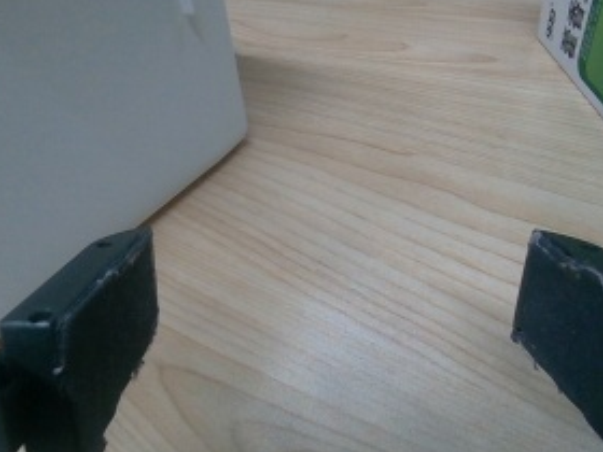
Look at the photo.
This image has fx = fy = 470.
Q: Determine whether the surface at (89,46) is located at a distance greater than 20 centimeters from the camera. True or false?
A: false
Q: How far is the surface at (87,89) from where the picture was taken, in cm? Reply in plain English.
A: It's roughly 14 centimeters from the lens.
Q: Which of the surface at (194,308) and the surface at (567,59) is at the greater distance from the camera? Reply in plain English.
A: The surface at (567,59) is more distant.
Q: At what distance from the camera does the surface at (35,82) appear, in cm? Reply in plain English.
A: Its depth is about 13 centimeters.
